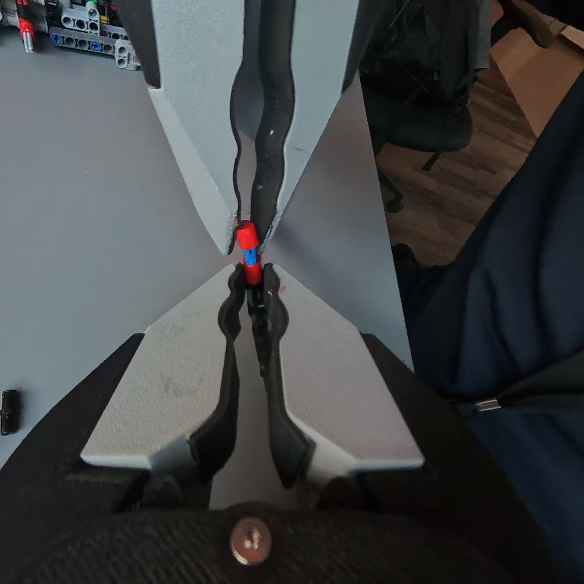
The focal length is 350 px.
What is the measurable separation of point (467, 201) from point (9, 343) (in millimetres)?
2110

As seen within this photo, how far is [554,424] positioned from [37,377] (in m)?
0.31

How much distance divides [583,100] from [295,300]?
0.29 m

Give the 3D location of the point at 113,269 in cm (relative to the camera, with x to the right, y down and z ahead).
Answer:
(-9.2, -1.1, 16.7)

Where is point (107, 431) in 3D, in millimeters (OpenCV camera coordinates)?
(-37, 28, 65)

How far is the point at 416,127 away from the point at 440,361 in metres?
0.92

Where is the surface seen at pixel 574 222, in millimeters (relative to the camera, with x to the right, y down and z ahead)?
(187, -46, 259)

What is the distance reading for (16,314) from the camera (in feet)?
0.45

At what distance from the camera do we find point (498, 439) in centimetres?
28.3

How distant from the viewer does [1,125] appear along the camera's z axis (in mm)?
178

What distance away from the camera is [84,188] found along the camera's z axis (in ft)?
0.60

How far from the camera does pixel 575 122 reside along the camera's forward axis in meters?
0.27

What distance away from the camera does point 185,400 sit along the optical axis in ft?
0.24

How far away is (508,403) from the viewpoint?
0.26 m

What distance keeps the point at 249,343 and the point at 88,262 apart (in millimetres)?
91

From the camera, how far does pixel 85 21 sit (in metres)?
0.22

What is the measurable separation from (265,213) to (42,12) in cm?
23.1

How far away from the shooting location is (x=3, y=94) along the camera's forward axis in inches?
7.41
